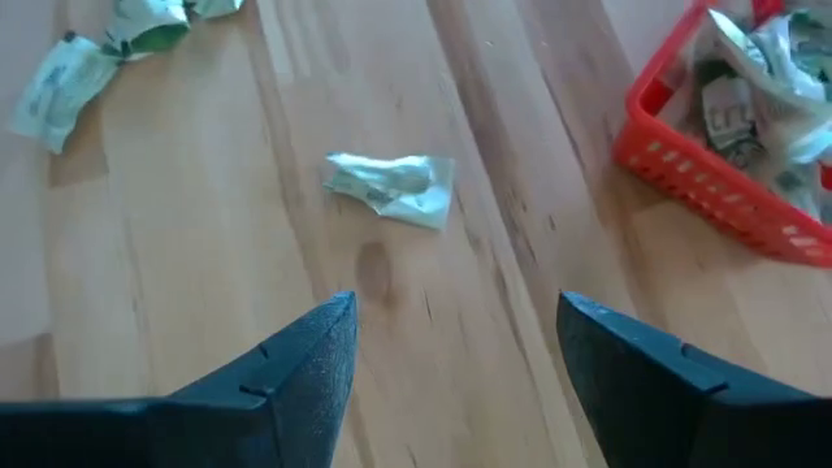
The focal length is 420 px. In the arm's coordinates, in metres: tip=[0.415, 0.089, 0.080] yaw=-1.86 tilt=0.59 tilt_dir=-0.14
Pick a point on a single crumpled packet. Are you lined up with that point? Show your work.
Single crumpled packet: at (389, 185)
Where the gripper would land: (467, 318)
Offset right in the image ≈ -0.036 m
Offset up in the image ≈ 0.063 m
Image right, in the arm's axes = (cos(yaw), sin(yaw)) = (cos(-1.86), sin(-1.86)) = (-0.285, -0.958)
Image up, in the arm's axes = (-sin(yaw), cos(yaw)) = (0.958, -0.285)
Move = offset right * image right + offset up * image up = -0.036 * (-0.285, -0.958) + 0.063 * (0.958, -0.285) = (0.071, 0.017) m
Target = tip + move = (0.415, 0.089) + (0.071, 0.017) = (0.486, 0.106) m
Length of the move = sqrt(0.071^2 + 0.017^2) = 0.073 m
Lined up (within 0.02 m)? 0.073 >= 0.02, so no
